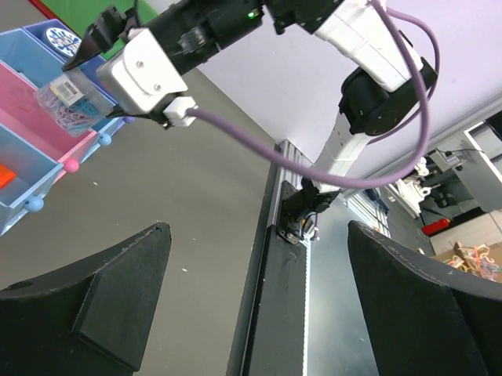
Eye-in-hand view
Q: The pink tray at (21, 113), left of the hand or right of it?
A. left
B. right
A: A
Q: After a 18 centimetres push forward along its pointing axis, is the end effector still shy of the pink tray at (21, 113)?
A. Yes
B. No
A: A
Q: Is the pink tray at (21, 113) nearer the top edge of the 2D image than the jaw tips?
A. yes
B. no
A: A
